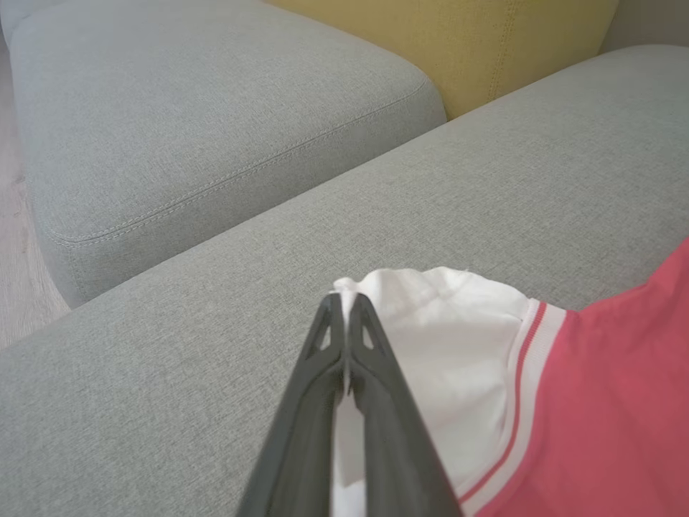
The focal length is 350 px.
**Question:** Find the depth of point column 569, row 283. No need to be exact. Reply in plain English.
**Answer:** Its depth is about 202 millimeters.

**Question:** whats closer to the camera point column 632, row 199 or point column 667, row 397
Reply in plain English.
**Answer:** Point column 667, row 397.

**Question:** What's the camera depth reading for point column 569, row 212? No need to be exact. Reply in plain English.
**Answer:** 240 millimeters or so.

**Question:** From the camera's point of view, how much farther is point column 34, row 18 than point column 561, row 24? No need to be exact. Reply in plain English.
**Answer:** I'd say 391 millimeters.

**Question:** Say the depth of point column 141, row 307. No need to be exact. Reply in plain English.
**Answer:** The depth is 237 millimeters.

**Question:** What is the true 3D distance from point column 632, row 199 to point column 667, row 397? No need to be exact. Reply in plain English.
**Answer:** approx 149 millimeters

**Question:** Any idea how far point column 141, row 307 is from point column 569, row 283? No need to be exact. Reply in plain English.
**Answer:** Best guess: 273 millimeters.

